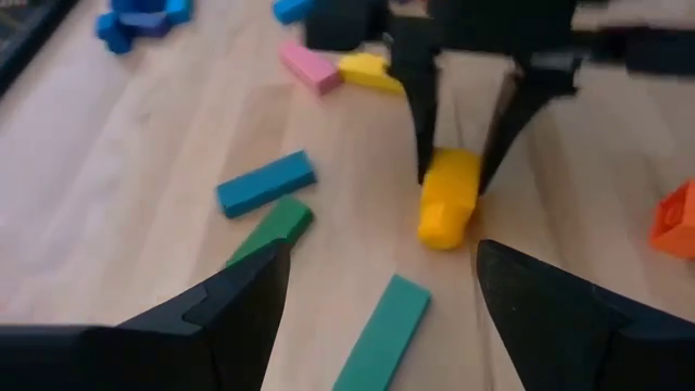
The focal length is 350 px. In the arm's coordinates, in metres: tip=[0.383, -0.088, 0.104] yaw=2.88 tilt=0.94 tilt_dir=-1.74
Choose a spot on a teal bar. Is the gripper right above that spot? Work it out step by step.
Teal bar: pixel (380, 332)
Spot straight below the gripper: (391, 334)
Offset right in the image ≈ -0.007 m
Offset up in the image ≈ 0.001 m
Image right, in the arm's axes = (cos(yaw), sin(yaw)) = (cos(2.88), sin(2.88)) = (-0.966, 0.259)
Image up, in the arm's axes = (-sin(yaw), cos(yaw)) = (-0.259, -0.966)
Move = offset right × image right + offset up × image up = -0.007 × (-0.966, 0.259) + 0.001 × (-0.259, -0.966) = (0.007, -0.003) m
Goal = tip + move = (0.383, -0.088) + (0.007, -0.003) = (0.390, -0.091) m
Distance to move = √(0.007² + (-0.003)²) = 0.008 m
Lined up (within 0.02 m)? 0.008 < 0.02, so yes
